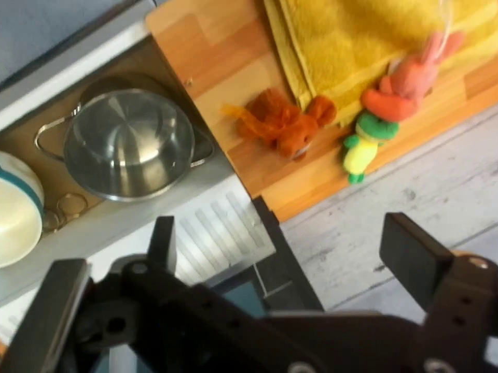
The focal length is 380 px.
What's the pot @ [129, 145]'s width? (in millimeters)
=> Somewhere near 133 millimeters.
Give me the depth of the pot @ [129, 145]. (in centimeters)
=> Close to 42.8 centimeters.
